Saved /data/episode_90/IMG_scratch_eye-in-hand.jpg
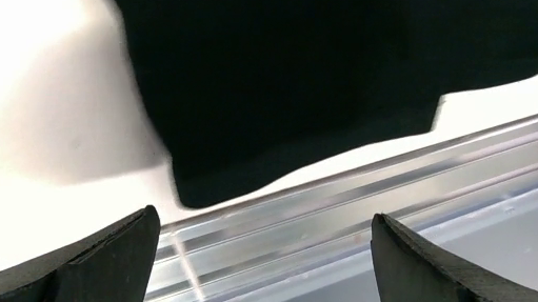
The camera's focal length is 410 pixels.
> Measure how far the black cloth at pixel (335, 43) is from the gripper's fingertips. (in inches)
2.8
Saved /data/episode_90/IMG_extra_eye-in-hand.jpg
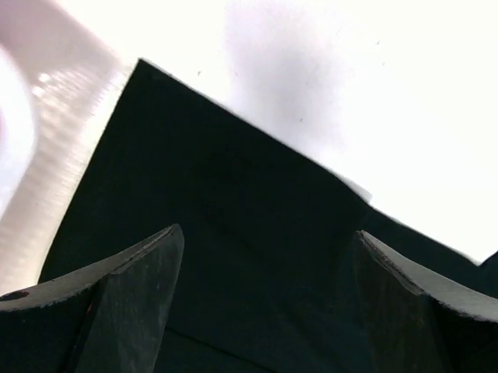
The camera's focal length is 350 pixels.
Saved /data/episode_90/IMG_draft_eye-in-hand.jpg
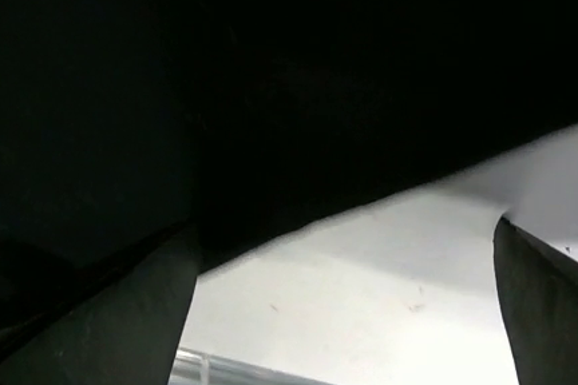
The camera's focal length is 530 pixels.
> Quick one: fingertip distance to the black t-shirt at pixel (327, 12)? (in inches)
2.8
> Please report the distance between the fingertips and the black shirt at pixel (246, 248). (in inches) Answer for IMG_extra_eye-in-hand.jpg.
6.7
